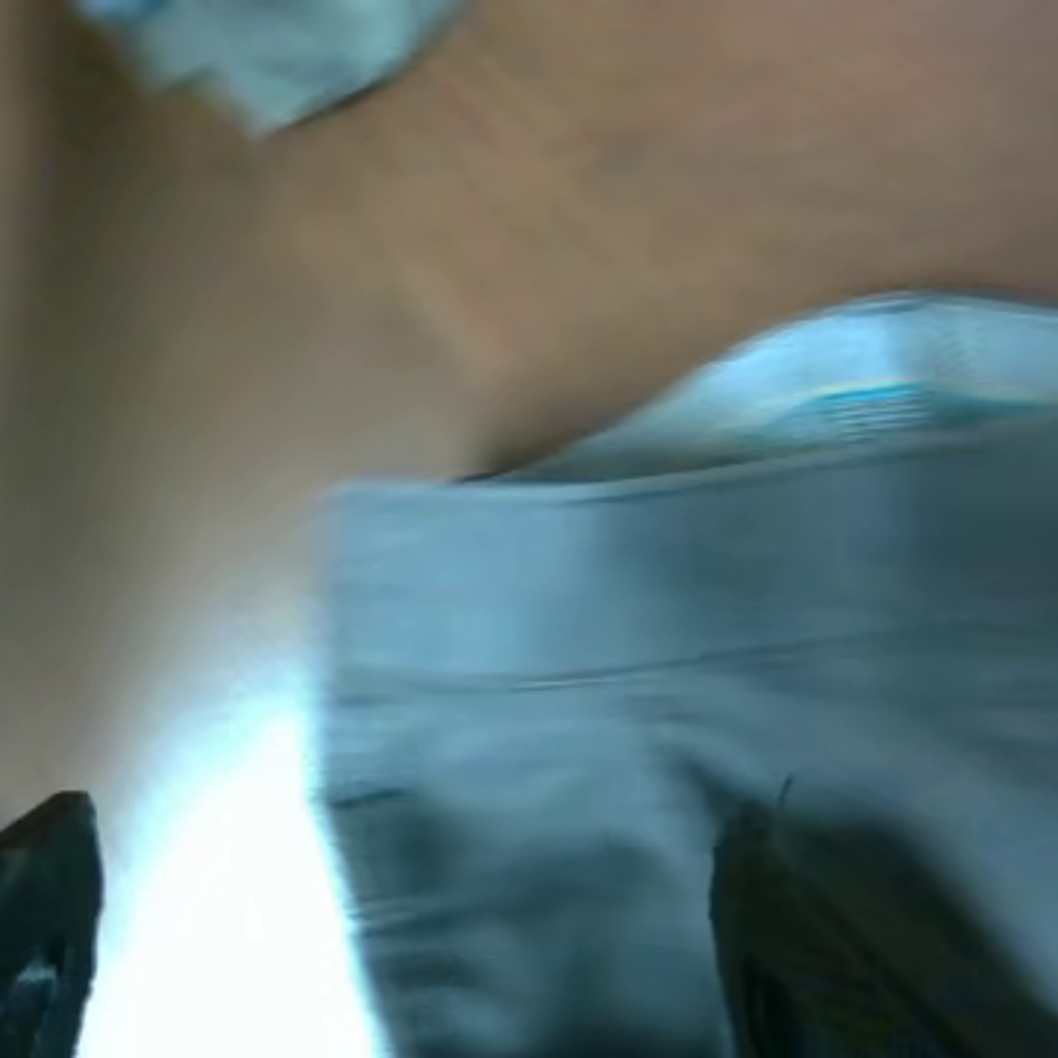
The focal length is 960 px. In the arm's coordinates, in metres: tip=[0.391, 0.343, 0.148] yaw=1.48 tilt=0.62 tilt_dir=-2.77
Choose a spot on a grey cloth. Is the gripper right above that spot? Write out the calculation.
Grey cloth: pixel (903, 627)
Where the gripper would land: (572, 749)
Gap right in the image ≈ 0.064 m
Gap up in the image ≈ 0.026 m
Image right, in the arm's axes = (cos(yaw), sin(yaw)) = (cos(1.48), sin(1.48)) = (0.091, 0.996)
Image up, in the arm's axes = (-sin(yaw), cos(yaw)) = (-0.996, 0.091)
Move = gap right × image right + gap up × image up = 0.064 × (0.091, 0.996) + 0.026 × (-0.996, 0.091) = (-0.020, 0.066) m
Target = tip + move = (0.391, 0.343) + (-0.020, 0.066) = (0.371, 0.409) m
Length of the move = √((-0.020)² + 0.066²) = 0.069 m
Lined up (within 0.02 m)? 0.069 ≥ 0.02, so no
